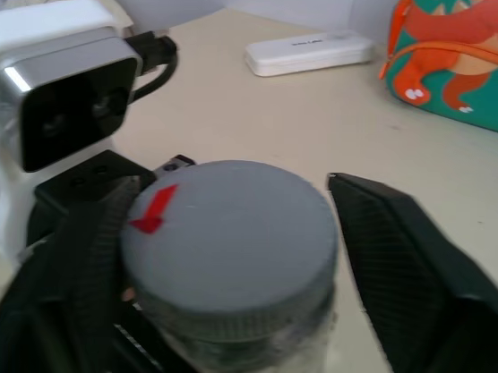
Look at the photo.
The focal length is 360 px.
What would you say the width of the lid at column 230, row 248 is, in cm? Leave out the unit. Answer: 4.7
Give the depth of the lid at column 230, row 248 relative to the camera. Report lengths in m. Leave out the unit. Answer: 0.077
